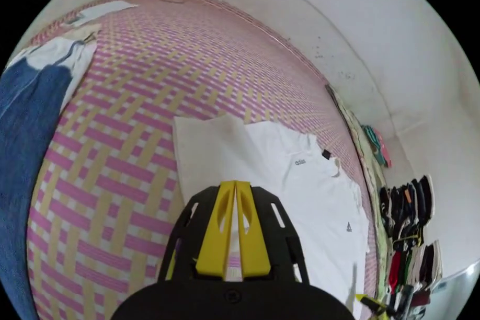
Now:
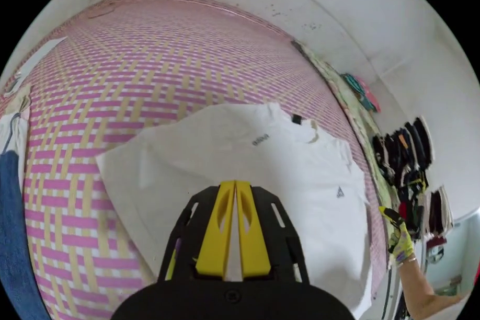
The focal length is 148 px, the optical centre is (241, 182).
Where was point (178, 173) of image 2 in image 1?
[238, 165]
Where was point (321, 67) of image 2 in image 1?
[347, 115]
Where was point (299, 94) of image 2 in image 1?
[325, 136]
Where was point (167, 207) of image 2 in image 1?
hidden
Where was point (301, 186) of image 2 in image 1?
[322, 211]
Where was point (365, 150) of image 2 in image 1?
[372, 198]
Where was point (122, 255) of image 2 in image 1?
[167, 222]
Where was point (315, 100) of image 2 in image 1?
[338, 143]
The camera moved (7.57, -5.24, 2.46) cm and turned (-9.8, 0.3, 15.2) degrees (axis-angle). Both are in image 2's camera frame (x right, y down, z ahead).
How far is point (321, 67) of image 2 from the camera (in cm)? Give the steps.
Same point in image 1: (347, 115)
Lens distortion: too large to triangulate
Depth ≈ 98.2 cm
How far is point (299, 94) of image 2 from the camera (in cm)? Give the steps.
Same point in image 1: (325, 136)
Lens distortion: too large to triangulate
Depth ≈ 54.1 cm
